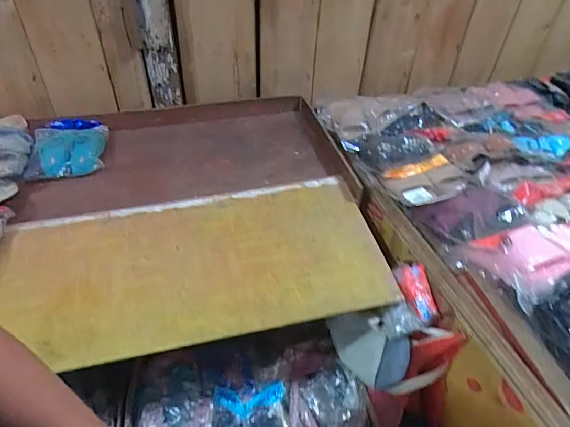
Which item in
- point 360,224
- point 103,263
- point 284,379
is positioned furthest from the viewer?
point 284,379

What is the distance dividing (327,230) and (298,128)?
0.439 metres

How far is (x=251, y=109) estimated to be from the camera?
133.5cm

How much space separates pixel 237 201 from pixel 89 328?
0.443m

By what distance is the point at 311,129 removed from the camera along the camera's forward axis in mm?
1258

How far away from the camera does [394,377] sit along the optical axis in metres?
0.897

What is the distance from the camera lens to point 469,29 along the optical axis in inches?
68.51

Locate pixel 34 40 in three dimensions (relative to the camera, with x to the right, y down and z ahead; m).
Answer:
(-0.699, -0.484, 1.103)

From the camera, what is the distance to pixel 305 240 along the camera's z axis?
971 millimetres

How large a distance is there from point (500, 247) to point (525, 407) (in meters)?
0.281

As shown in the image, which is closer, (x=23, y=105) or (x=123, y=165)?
(x=123, y=165)

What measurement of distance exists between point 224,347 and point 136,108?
80.7 cm

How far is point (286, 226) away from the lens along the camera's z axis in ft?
3.287

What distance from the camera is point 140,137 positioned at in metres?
1.281

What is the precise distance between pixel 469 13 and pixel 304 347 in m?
1.513

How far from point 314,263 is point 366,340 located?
22.1 cm

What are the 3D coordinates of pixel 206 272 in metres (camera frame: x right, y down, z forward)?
(-0.169, 0.128, 0.861)

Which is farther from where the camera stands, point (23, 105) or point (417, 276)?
point (23, 105)

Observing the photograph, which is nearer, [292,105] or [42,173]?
[42,173]

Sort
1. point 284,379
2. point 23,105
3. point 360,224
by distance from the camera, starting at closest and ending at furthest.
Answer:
point 360,224
point 284,379
point 23,105

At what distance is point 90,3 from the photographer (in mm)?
1068

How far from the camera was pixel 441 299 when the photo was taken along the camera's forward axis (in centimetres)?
85.6

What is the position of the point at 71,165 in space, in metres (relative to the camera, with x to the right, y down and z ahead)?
(-0.579, -0.131, 1.075)
